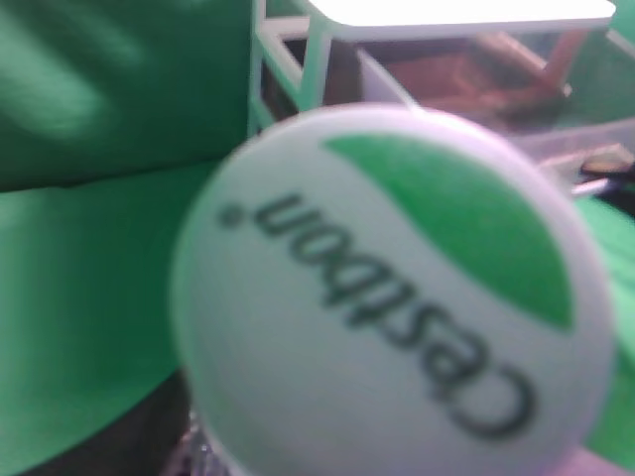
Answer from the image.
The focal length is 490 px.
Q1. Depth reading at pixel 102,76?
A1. 0.590 meters.

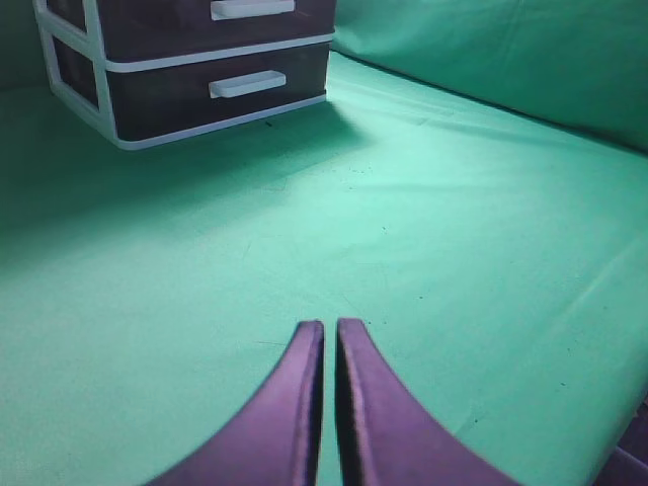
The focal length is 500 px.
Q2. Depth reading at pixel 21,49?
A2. 0.673 meters.

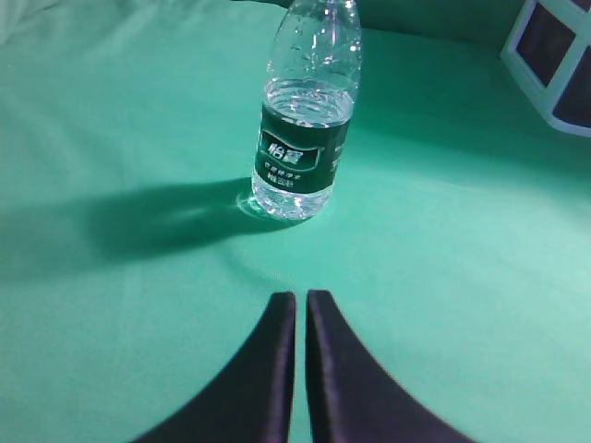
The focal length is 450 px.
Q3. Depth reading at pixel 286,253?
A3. 0.308 meters.

